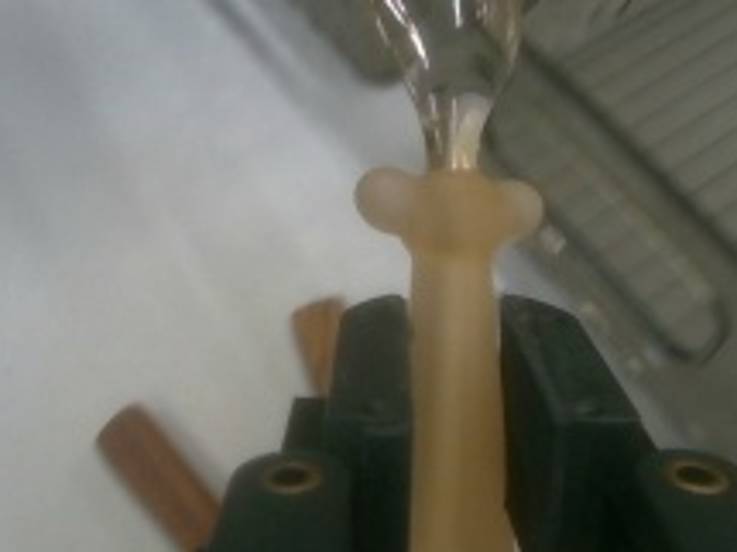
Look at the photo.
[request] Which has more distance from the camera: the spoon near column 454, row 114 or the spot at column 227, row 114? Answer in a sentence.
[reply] Of the spot at column 227, row 114 and the spoon near column 454, row 114, the camera is farther from the spot at column 227, row 114.
